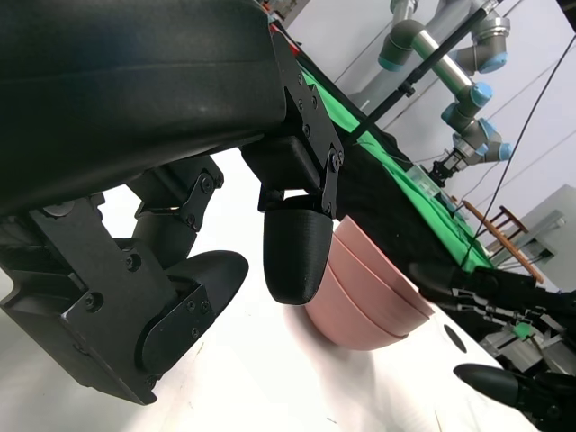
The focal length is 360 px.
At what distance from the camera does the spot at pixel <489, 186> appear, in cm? 206.8 cm
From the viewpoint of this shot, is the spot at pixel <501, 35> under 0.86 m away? no
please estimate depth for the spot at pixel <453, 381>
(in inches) 19.6 in
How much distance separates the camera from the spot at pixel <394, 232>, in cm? 99.0 cm
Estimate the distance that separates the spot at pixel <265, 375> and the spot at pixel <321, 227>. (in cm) 16.3 cm
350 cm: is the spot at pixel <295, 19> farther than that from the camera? no
